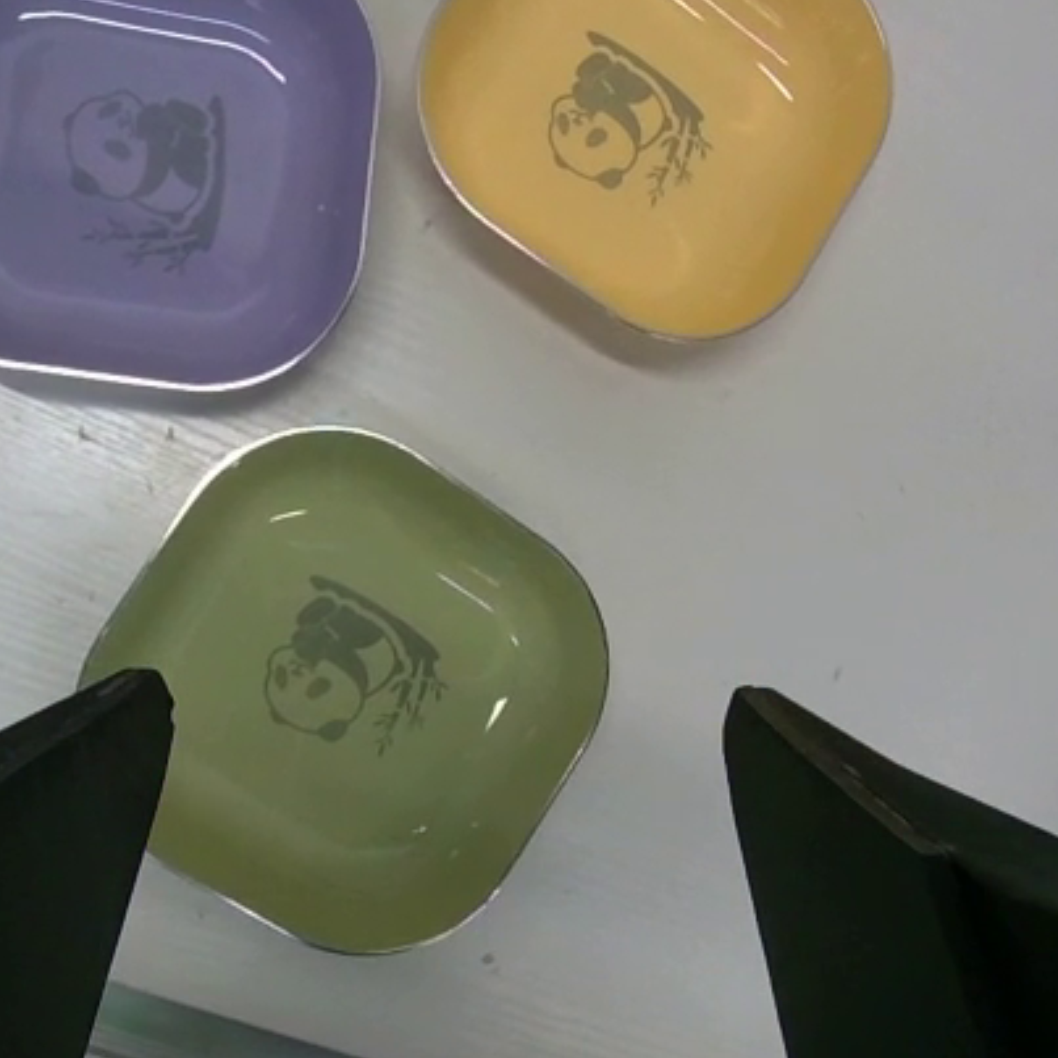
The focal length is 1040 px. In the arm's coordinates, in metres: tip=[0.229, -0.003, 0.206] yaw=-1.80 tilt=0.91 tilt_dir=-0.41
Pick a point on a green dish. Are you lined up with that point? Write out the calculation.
Green dish: at (381, 655)
Spot straight below the gripper: (333, 641)
Gap right in the image ~ 0.016 m
Gap up in the image ~ -0.004 m
Image right, in the arm's axes = (cos(yaw), sin(yaw)) = (cos(-1.80), sin(-1.80)) = (-0.227, -0.974)
Image up, in the arm's axes = (-sin(yaw), cos(yaw)) = (0.974, -0.227)
Move = gap right * image right + gap up * image up = 0.016 * (-0.227, -0.974) + (-0.004) * (0.974, -0.227) = (-0.008, -0.015) m
New position = tip + move = (0.229, -0.003) + (-0.008, -0.015) = (0.221, -0.018) m
Length of the move = sqrt((-0.008)**2 + (-0.015)**2) = 0.017 m
Lined up (within 0.02 m)? 0.017 < 0.02, so yes
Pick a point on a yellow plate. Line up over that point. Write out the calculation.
Yellow plate: at (660, 116)
Spot straight below the gripper: (333, 641)
Gap right in the image ~ 0.111 m
Gap up in the image ~ 0.183 m
Image right, in the arm's axes = (cos(yaw), sin(yaw)) = (cos(-1.80), sin(-1.80)) = (-0.227, -0.974)
Image up, in the arm's axes = (-sin(yaw), cos(yaw)) = (0.974, -0.227)
Move = gap right * image right + gap up * image up = 0.111 * (-0.227, -0.974) + 0.183 * (0.974, -0.227) = (0.153, -0.150) m
New position = tip + move = (0.229, -0.003) + (0.153, -0.150) = (0.382, -0.153) m
Length of the move = sqrt(0.153**2 + (-0.150)**2) = 0.214 m
Lined up already (within 0.02 m)? 0.214 >= 0.02, so no
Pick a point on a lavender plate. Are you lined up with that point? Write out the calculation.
Lavender plate: at (111, 140)
Spot straight below the gripper: (333, 641)
Gap right in the image ~ -0.071 m
Gap up in the image ~ 0.157 m
Image right, in the arm's axes = (cos(yaw), sin(yaw)) = (cos(-1.80), sin(-1.80)) = (-0.227, -0.974)
Image up, in the arm's axes = (-sin(yaw), cos(yaw)) = (0.974, -0.227)
Move = gap right * image right + gap up * image up = -0.071 * (-0.227, -0.974) + 0.157 * (0.974, -0.227) = (0.169, 0.034) m
New position = tip + move = (0.229, -0.003) + (0.169, 0.034) = (0.398, 0.031) m
Length of the move = sqrt(0.169**2 + 0.034**2) = 0.172 m
Lined up (within 0.02 m)? 0.172 >= 0.02, so no
